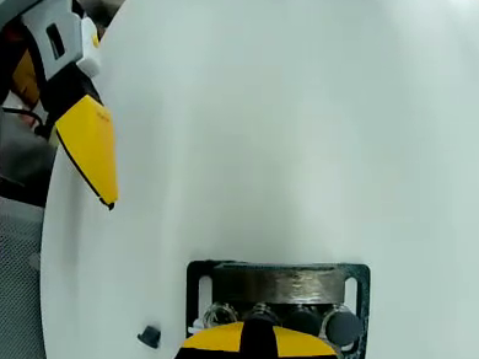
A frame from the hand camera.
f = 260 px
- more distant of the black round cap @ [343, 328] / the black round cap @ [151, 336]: The black round cap @ [151, 336].
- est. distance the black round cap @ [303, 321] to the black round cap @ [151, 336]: 0.129 metres.
